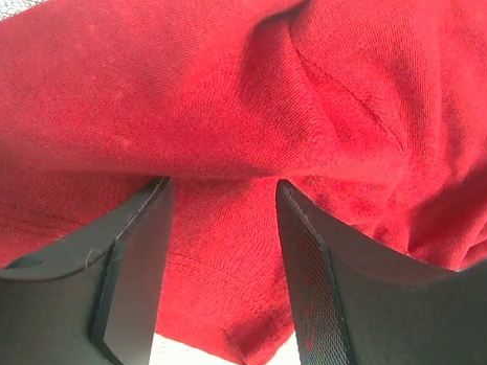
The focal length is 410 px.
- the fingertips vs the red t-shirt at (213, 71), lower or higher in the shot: lower
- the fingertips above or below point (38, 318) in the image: above
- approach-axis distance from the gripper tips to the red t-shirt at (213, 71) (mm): 18
